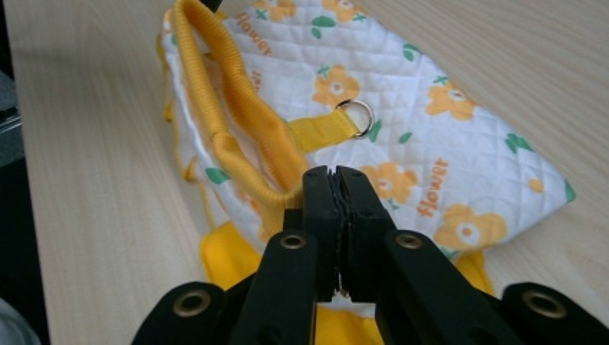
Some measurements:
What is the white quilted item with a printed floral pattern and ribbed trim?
A quilted fabric garment, possibly for a pet
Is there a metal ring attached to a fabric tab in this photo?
Yes, a silver metal ring hangs from a fabric tab.
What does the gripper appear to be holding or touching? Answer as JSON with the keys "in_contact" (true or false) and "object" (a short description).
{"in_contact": true, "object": "quilted floral fabric item with yellow trim"}
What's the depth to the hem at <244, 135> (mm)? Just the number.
170
